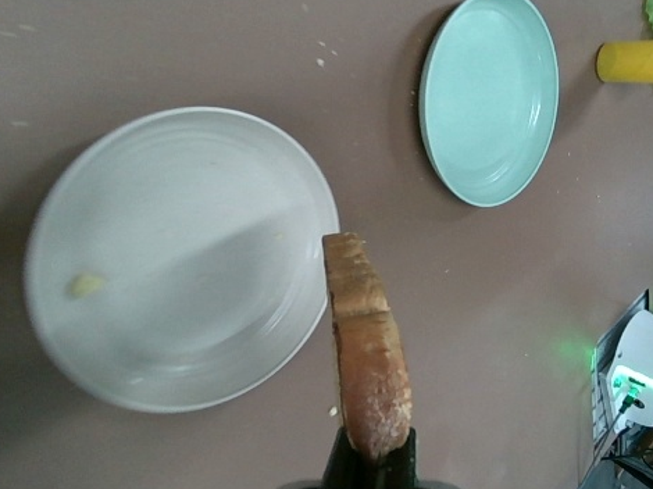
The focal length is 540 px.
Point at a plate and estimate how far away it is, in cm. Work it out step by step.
Pixel: (174, 263)
Opposite edges: (154, 411), (204, 108)
Apparent span = √((204 − 154)² + (411 − 108)²) = 307 px
True span ≈ 19.8 cm
Depth = focal length × true span ÷ apparent span = 540 × 19.8 ÷ 307 = 34.8 cm
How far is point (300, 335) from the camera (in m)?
0.421
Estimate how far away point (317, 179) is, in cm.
40.1
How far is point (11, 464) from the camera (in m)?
0.319
